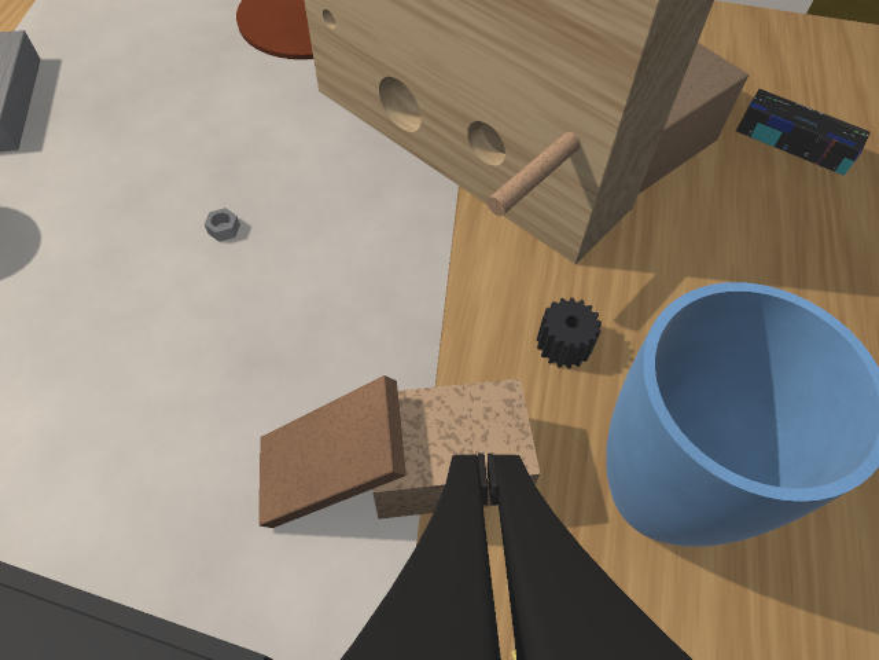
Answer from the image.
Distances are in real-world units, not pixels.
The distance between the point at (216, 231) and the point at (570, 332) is 0.20 m.
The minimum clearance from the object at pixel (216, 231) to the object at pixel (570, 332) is 0.18 m.
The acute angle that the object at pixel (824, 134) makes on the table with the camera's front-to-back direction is 59 deg.
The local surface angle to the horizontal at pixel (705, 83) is 0 deg.
